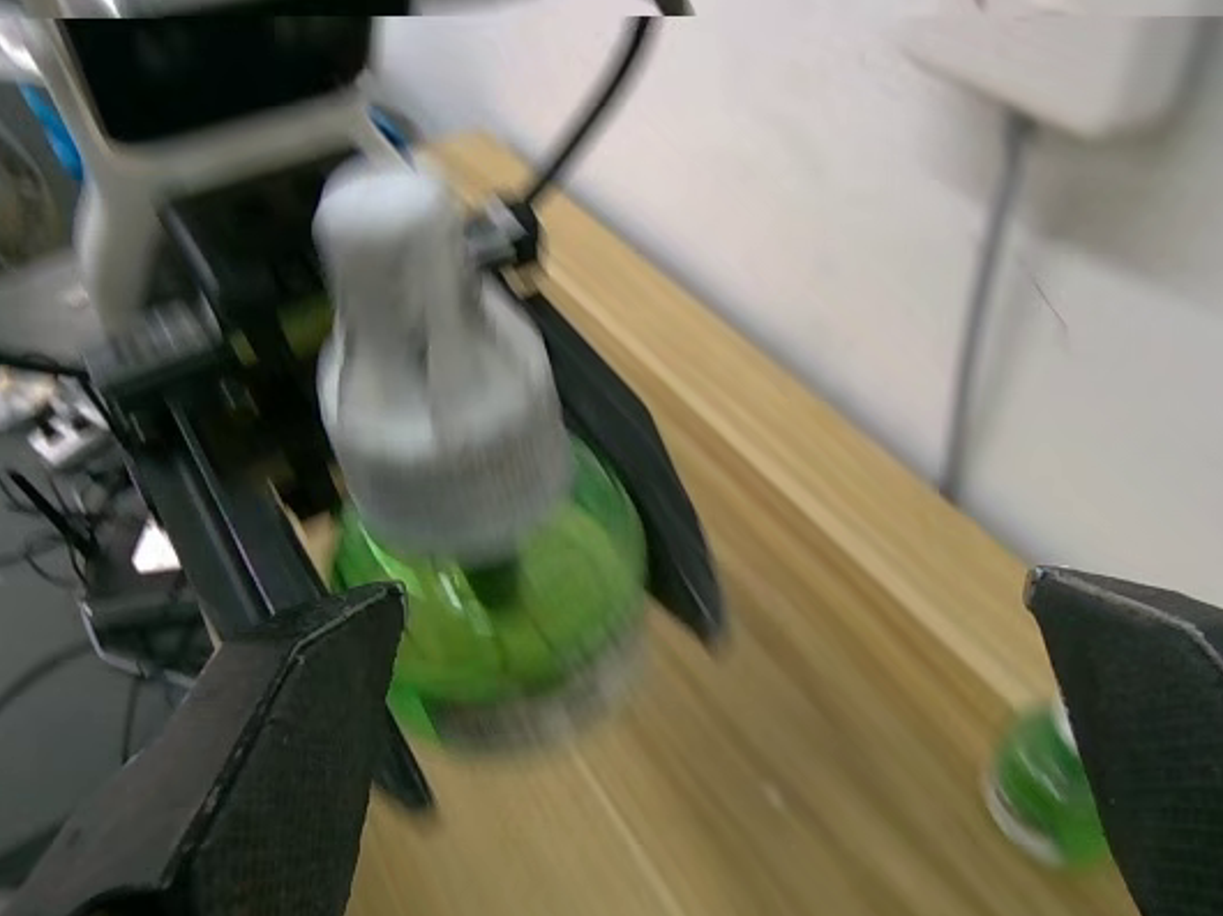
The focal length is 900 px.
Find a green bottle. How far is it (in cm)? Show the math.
Location: (1041, 801)
Endpoints: (1016, 723), (1061, 866)
Size in the image = √((1061 − 1016)² + (866 − 723)²) = 150 px
Actual size ≈ 4.4 cm
Depth = focal length × actual size ÷ size in the image = 900 × 4.4 ÷ 150 = 26.4 cm
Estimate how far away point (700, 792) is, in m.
0.29
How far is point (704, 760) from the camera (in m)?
0.30
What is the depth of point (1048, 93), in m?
0.24
